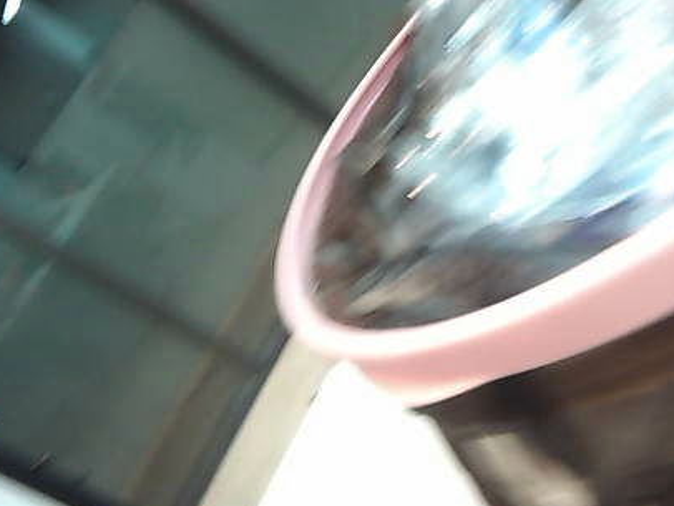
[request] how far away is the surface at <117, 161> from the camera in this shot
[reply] About 2.89 meters.
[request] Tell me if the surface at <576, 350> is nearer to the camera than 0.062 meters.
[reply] Nope.
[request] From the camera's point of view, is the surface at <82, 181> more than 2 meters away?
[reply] Yep.
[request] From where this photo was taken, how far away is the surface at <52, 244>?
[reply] About 2.80 meters.
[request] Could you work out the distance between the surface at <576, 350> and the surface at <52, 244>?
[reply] About 2.87 meters.
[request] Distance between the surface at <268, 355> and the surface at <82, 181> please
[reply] About 1.00 meters.
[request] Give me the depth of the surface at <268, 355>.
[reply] About 3.10 meters.
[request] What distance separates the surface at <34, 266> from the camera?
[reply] About 2.77 meters.
